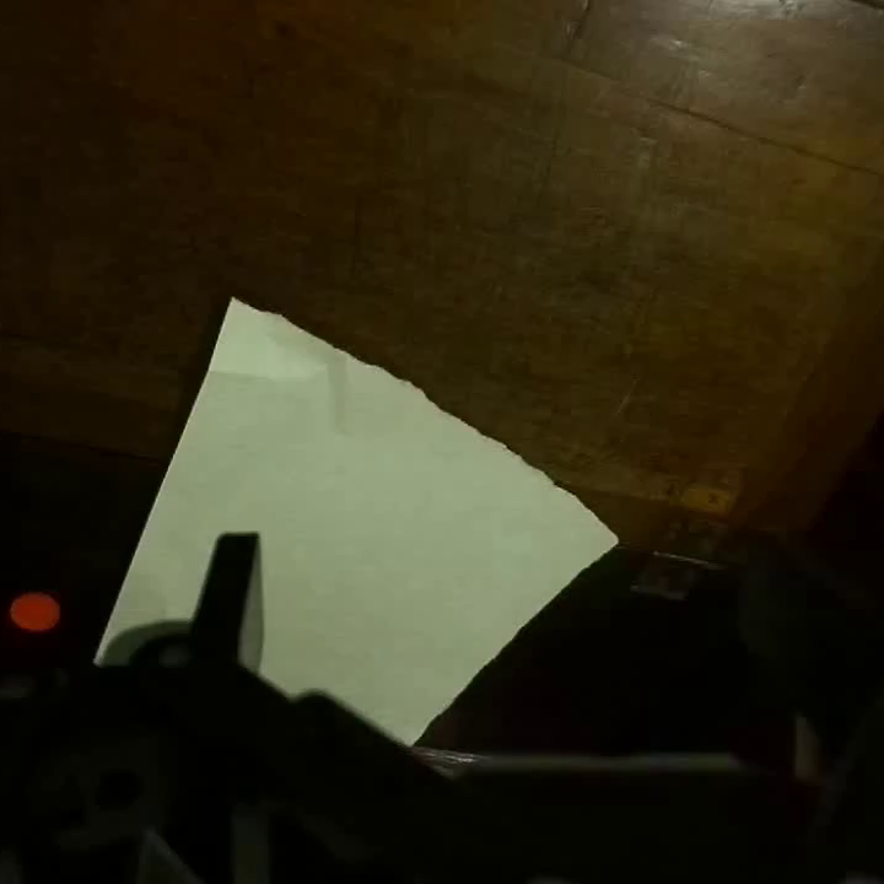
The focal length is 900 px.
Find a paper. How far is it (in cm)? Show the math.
Pixel: (425, 538)
Edge pixels: (167, 473), (533, 614)
Size in the image = √((533 − 167)² + (614 − 473)²) = 392 px
Real size ≈ 28.0 cm
Distance = focal length × real size / size in the image = 900 × 28.0 / 392 = 64.3 cm
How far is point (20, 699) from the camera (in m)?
0.105
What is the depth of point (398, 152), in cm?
46.0
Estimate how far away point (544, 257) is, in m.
0.495
